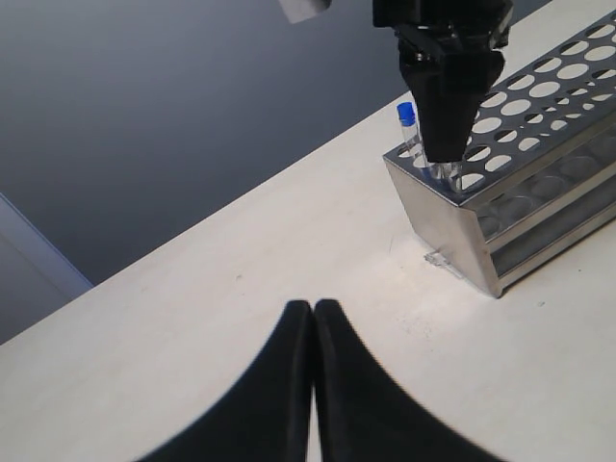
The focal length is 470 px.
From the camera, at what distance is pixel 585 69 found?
0.371 meters

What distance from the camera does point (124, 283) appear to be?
2.182 feet

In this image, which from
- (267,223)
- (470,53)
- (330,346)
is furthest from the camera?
(267,223)

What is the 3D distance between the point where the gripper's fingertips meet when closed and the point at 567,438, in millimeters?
205

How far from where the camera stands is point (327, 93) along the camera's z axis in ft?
3.446

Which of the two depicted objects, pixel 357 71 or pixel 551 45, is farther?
pixel 357 71

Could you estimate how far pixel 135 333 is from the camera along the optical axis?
547 mm

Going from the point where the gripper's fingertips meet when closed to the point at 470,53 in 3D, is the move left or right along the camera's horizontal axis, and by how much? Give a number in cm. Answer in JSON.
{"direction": "right", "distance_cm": 7.9}

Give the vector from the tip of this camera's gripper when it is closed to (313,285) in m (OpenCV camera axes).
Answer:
(0.005, 0.042, 0.340)

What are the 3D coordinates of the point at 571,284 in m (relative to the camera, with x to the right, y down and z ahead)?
(0.180, 0.051, 0.326)

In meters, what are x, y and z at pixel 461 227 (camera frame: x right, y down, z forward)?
(0.106, 0.012, 0.324)

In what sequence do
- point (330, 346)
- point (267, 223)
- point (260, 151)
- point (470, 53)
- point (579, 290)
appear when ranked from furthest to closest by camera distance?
point (260, 151)
point (267, 223)
point (579, 290)
point (470, 53)
point (330, 346)

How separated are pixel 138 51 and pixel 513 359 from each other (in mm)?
887

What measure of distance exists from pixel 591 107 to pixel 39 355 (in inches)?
25.82

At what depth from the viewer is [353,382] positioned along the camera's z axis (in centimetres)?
7.9

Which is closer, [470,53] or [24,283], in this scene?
[470,53]

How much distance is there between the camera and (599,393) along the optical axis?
0.848 ft

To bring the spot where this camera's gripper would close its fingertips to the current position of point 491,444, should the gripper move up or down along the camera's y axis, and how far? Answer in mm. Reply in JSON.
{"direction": "down", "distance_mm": 99}

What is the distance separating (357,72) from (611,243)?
0.787 m

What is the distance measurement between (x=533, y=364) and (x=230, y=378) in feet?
0.801

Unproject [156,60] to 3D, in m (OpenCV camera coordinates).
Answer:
(-0.300, -0.299, 0.954)

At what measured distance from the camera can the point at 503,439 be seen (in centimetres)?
26.5

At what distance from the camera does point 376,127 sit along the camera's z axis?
679 mm

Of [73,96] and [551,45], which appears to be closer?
[551,45]

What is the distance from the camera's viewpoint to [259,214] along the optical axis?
0.631 m

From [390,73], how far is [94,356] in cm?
82.6

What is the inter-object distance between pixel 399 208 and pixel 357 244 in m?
0.062
